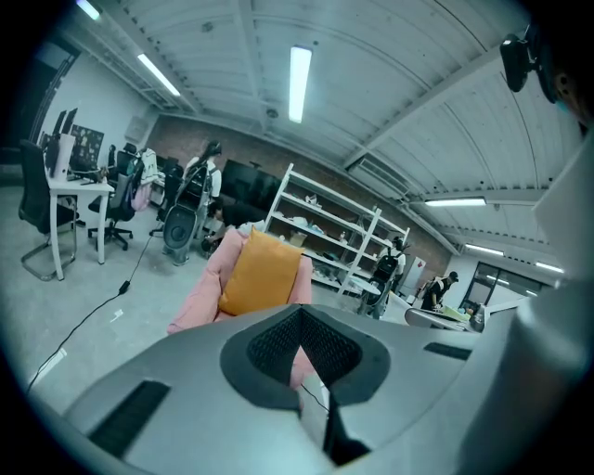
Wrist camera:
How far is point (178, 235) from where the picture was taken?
About 119 cm
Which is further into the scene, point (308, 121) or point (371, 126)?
Point (308, 121)
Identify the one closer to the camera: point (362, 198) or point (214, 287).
Point (214, 287)
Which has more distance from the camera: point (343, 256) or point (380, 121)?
Point (343, 256)
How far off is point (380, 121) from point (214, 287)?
About 263 cm
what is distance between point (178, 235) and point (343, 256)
About 321 cm
